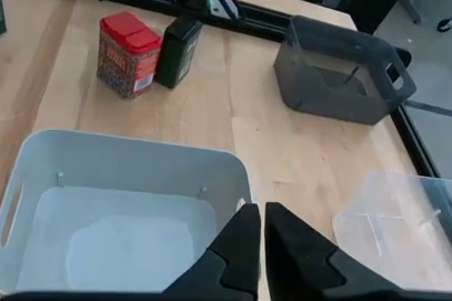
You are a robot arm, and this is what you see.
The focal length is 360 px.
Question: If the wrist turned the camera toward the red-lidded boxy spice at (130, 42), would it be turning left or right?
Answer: left

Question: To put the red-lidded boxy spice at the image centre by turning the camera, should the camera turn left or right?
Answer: left

